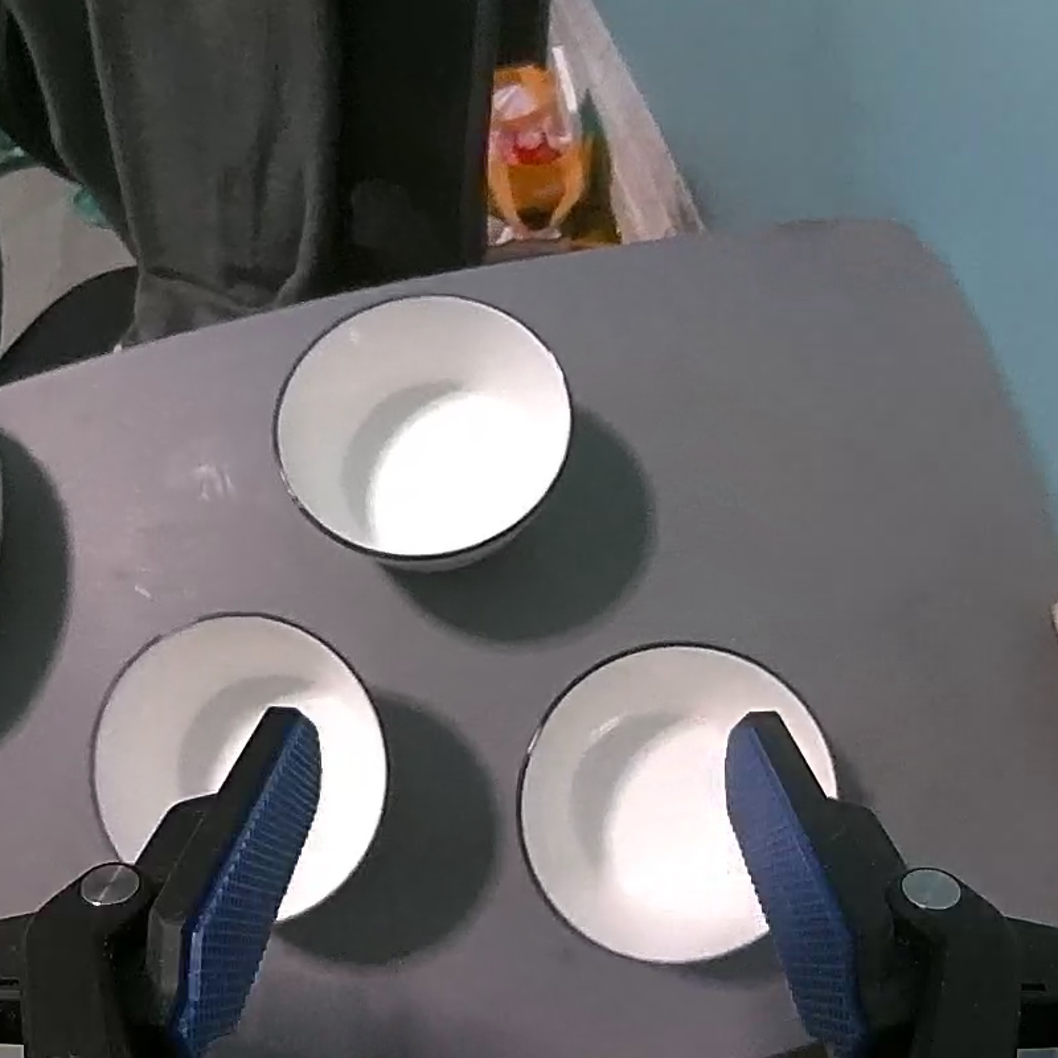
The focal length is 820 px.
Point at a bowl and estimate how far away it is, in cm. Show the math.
Location: (422, 429)
Endpoints: (361, 550), (484, 304)
Apparent size = √((484 − 361)² + (550 − 304)²) = 275 px
Actual size ≈ 10.5 cm
Distance from the camera = focal length × actual size / apparent size = 820 × 10.5 / 275 = 31.3 cm
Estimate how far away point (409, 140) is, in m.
0.399
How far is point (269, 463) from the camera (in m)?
0.337
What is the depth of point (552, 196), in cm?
89.4
